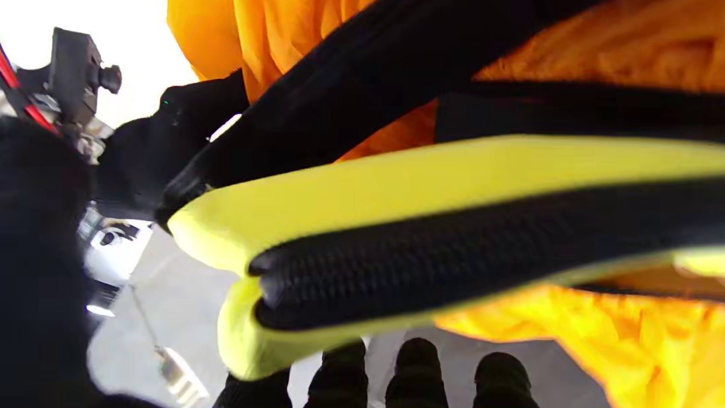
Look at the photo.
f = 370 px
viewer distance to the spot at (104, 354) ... 32.8 in
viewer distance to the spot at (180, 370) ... 28.8 in
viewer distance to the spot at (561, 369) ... 17.7 in
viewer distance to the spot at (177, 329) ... 31.0 in
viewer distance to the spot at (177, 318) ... 31.6 in
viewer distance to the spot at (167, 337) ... 31.0 in
